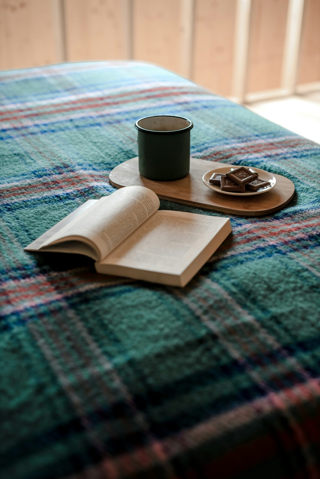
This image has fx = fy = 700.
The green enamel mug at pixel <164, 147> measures 7.7 cm across.
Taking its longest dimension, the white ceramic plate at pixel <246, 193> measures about 10.9 cm.
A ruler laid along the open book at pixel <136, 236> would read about 24.5 cm.
